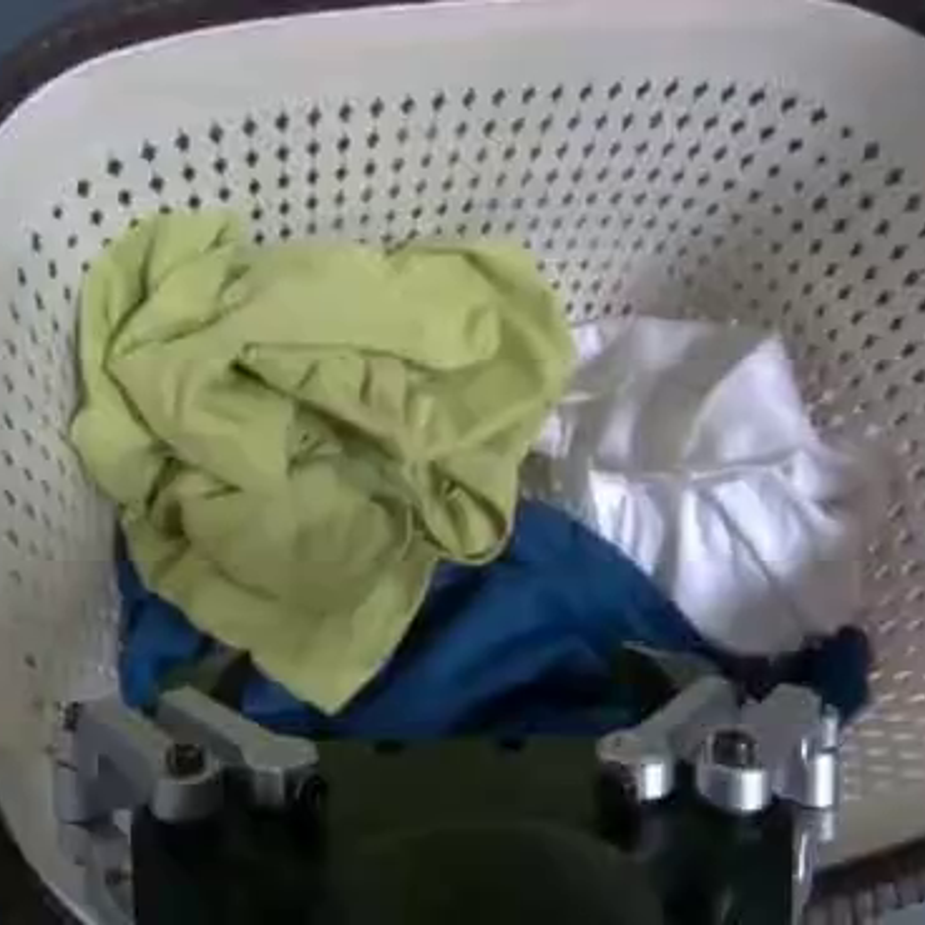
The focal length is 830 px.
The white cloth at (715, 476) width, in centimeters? Around 9.8 cm
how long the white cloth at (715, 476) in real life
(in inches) Around 6.2 in
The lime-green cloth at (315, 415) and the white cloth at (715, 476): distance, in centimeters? Around 16.5 cm
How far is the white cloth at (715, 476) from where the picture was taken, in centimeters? Around 34.1 cm
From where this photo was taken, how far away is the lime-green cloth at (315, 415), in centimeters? Around 32.2 cm
